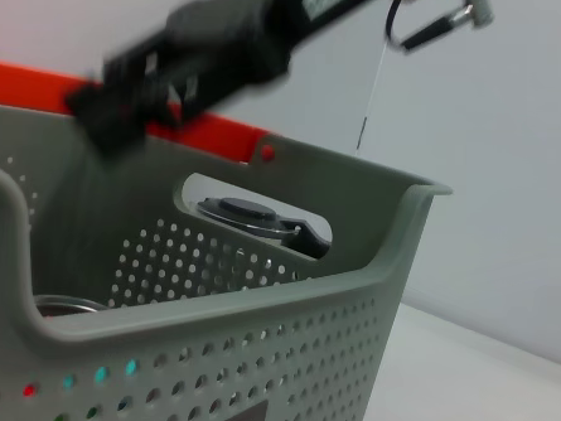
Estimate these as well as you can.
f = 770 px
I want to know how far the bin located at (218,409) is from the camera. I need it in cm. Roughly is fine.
24 cm
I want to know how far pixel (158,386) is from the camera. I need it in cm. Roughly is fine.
21 cm
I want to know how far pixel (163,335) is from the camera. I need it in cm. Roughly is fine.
21 cm
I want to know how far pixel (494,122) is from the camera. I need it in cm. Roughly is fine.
90 cm
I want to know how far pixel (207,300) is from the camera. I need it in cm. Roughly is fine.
22 cm
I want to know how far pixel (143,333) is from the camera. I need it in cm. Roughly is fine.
19 cm
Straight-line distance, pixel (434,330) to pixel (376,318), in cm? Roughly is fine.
54 cm
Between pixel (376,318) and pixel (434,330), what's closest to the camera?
pixel (376,318)
